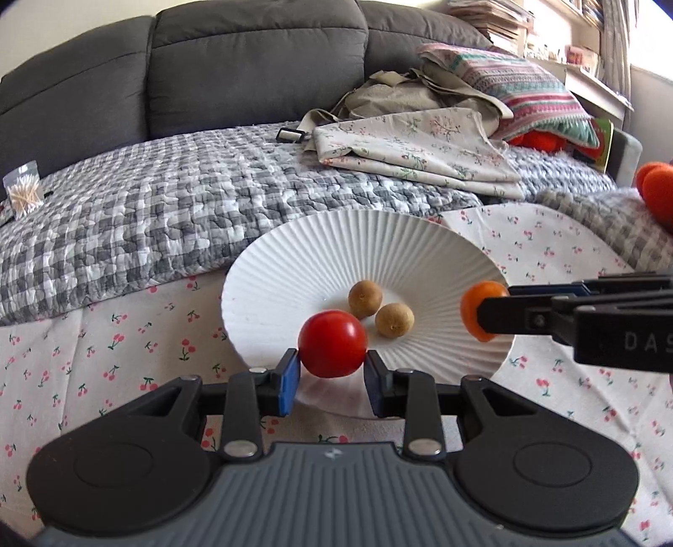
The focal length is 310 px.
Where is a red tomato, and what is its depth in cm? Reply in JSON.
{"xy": [332, 338], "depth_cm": 13.9}
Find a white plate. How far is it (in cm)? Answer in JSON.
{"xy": [300, 270], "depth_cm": 26.4}
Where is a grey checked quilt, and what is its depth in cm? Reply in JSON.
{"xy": [136, 217], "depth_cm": 27.7}
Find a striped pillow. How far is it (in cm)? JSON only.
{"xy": [541, 103], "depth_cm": 46.0}
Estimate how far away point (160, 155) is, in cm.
48.6
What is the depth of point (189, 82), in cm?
58.8
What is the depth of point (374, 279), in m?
0.277
